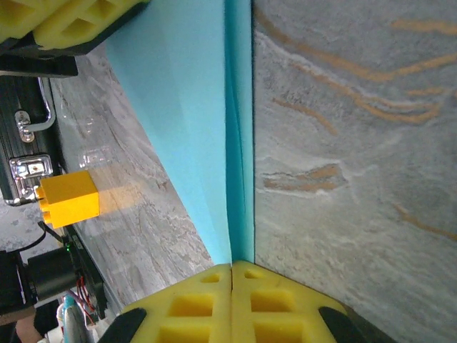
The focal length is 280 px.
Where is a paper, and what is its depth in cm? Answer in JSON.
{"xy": [192, 108], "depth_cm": 9.3}
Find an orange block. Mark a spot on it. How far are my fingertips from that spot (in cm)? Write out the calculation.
Where the fingertips would meet: pixel (232, 277), depth ≈ 9.3 cm
Orange block: pixel (68, 196), depth ≈ 23.2 cm
Ahead = object depth - fingertip depth = 23.2 - 9.3 = 13.9 cm
Right of the fingertips ≈ -13.6 cm
Down from the fingertips ≈ -1.4 cm
Total distance = sqrt(ahead^2 + right^2 + down^2) = sqrt(13.9^2 + (-13.6)^2 + (-1.4)^2) = 19.5 cm
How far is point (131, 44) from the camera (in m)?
0.116
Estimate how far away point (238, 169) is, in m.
0.082
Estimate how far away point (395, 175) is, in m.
0.050
